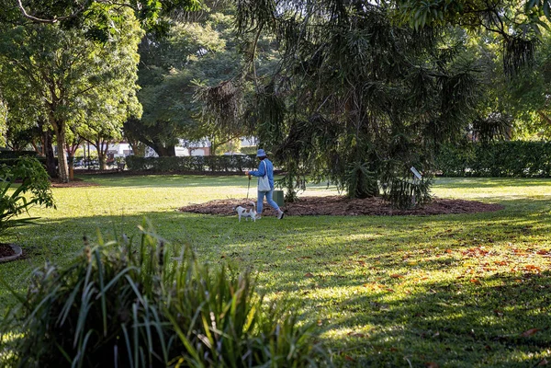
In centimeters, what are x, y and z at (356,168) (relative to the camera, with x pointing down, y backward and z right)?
(-35, -1243, 187)

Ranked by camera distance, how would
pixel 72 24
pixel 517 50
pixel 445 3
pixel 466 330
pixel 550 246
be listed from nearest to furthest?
pixel 466 330 < pixel 445 3 < pixel 550 246 < pixel 517 50 < pixel 72 24

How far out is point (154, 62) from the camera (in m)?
43.6

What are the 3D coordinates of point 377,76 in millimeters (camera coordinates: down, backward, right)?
(-2730, -13797, 2613)

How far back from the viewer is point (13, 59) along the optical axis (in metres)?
26.1

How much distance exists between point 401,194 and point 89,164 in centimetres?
4664

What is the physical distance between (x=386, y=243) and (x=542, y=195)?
36.5 feet

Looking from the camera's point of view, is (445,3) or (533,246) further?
(533,246)

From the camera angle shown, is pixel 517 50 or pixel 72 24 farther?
pixel 72 24

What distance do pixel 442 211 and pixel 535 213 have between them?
2140mm

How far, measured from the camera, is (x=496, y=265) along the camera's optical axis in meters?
7.02

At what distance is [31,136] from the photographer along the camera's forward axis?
4278 cm

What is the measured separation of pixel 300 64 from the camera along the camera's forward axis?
1408 cm

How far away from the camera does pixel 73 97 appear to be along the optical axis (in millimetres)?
28031

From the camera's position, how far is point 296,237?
9.88 metres

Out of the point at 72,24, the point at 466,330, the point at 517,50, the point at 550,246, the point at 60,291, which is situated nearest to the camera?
the point at 60,291

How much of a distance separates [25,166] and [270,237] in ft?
14.1

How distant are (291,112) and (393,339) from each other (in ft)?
35.6

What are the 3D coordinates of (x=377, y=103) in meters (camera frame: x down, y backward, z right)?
(-1.95, -13.12, 2.48)

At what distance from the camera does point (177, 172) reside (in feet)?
147

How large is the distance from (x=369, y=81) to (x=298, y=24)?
8.63ft

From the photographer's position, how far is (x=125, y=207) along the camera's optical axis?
16.0 metres
